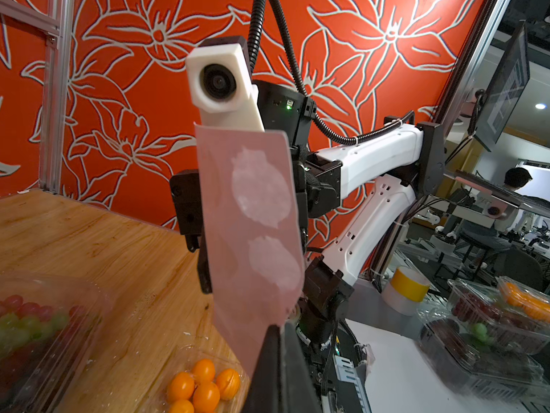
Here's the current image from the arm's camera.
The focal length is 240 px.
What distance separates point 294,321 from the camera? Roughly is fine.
0.46 m
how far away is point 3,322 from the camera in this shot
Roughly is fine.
0.28 m
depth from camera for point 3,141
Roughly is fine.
0.58 m
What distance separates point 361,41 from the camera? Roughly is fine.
0.63 m
